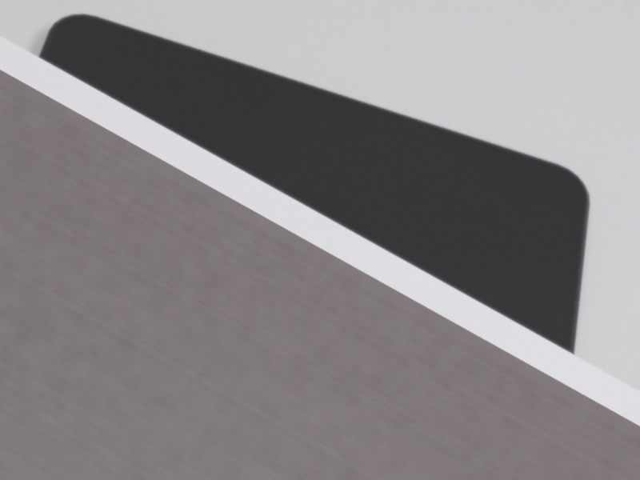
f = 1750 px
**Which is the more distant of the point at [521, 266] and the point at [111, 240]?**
The point at [521, 266].

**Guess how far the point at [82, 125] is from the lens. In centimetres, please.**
25.7 cm.

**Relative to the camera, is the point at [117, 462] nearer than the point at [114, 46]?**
Yep.

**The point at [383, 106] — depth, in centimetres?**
50.6 cm.

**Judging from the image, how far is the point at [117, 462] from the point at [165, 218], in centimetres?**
7.2 cm.

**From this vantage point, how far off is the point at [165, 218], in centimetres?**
26.4 cm.

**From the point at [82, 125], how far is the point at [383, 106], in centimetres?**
25.6 cm.

